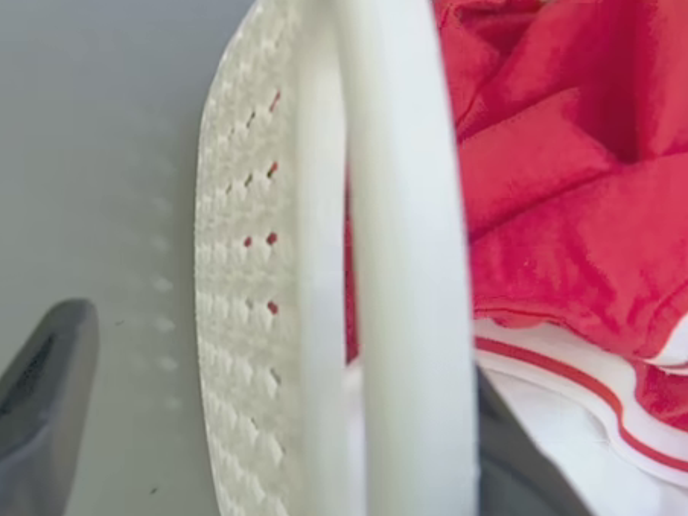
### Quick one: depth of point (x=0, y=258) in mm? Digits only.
206

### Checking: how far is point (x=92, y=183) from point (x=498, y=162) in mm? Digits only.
116

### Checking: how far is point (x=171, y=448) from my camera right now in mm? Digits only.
230

